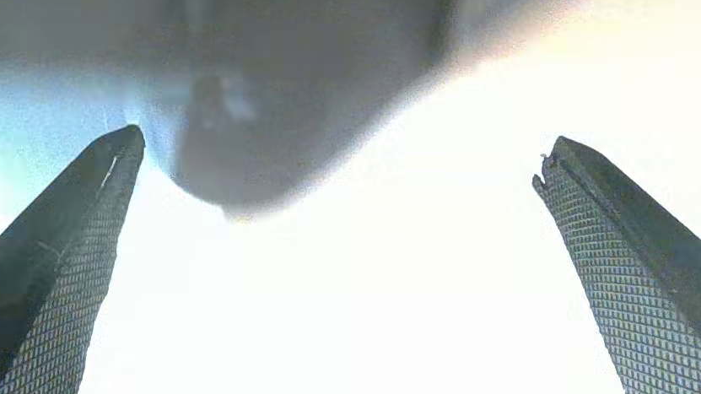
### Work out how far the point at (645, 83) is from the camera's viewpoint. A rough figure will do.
345 mm

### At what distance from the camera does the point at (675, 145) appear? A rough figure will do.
353 mm

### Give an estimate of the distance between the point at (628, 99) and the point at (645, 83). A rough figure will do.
15 mm

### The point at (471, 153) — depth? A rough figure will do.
322 mm

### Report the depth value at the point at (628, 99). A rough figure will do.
344 mm

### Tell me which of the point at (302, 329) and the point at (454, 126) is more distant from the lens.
the point at (302, 329)

